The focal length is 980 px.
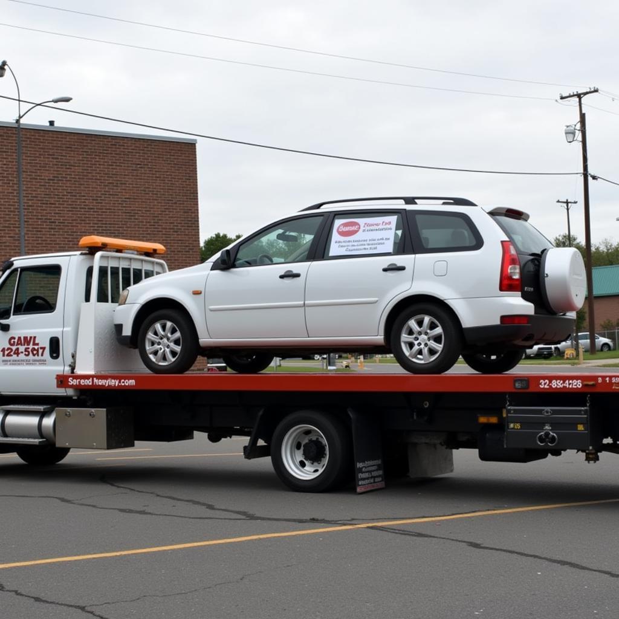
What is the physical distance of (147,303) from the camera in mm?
11070

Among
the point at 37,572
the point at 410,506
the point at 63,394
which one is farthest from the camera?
the point at 63,394

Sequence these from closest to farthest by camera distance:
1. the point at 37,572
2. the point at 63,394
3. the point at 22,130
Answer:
1. the point at 37,572
2. the point at 63,394
3. the point at 22,130

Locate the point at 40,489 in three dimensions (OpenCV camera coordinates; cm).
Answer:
(-293, 196, 1073)

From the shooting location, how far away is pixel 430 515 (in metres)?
8.55

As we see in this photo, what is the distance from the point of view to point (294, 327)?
33.1 ft

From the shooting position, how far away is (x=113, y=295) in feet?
38.4

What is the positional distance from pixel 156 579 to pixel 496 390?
11.9 feet

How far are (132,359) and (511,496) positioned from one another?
481 cm

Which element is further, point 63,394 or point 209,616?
point 63,394

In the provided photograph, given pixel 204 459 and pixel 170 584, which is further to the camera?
pixel 204 459

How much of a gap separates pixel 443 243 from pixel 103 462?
640 cm

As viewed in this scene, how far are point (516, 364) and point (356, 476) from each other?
2.48 m

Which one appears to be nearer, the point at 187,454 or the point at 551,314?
the point at 551,314

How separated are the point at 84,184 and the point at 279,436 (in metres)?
19.2

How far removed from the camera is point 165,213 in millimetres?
28953

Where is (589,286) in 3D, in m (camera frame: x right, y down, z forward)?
(14.41, -1.20, 50.56)

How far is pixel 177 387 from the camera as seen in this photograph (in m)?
10.4

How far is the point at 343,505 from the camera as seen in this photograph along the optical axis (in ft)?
29.9

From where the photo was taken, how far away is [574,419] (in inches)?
331

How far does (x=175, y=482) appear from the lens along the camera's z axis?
1116 centimetres

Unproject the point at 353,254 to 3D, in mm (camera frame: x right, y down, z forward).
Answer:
(441, -557, 9898)

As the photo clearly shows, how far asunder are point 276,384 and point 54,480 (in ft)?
11.2
